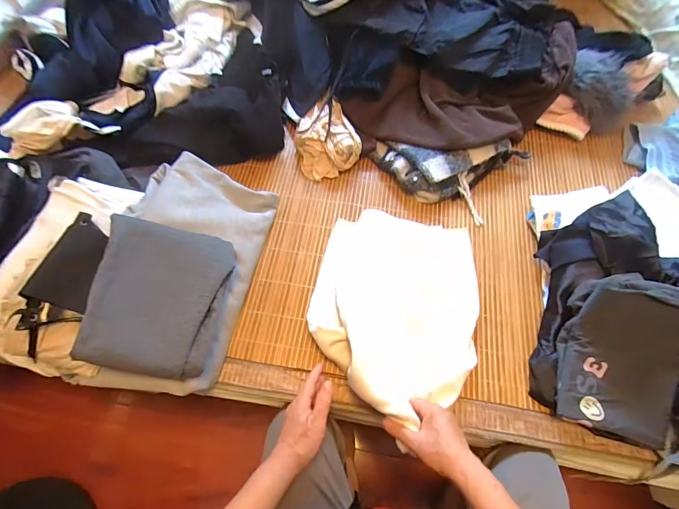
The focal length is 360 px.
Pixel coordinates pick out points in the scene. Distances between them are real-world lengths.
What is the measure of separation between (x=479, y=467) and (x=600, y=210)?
1.673 feet

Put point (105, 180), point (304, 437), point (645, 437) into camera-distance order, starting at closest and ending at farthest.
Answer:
1. point (304, 437)
2. point (645, 437)
3. point (105, 180)

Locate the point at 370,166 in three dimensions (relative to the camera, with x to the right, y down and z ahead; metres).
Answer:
(0.072, -0.200, 0.824)

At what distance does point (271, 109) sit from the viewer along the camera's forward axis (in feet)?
2.488

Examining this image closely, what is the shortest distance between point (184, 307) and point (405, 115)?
62.5 centimetres

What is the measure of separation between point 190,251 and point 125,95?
502 mm

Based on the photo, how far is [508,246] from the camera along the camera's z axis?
29.09 inches

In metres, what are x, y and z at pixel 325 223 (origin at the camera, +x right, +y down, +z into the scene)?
(-0.028, -0.064, 0.749)

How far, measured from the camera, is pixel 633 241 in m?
0.593

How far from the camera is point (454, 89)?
849mm

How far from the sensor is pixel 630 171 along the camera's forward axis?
0.811m

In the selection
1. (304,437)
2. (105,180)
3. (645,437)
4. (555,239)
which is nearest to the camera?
(304,437)

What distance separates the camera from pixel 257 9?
0.934 meters

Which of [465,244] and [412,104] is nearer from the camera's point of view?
[465,244]

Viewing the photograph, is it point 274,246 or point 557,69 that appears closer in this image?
point 274,246

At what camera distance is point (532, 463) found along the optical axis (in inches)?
22.37

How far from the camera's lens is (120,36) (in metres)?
0.779

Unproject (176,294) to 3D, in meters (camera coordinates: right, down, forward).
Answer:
(-0.240, 0.059, 0.534)

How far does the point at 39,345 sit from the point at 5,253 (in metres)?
0.168

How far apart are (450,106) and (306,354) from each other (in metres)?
0.629

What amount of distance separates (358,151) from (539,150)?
441 mm

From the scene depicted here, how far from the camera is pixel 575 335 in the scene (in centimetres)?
59.8
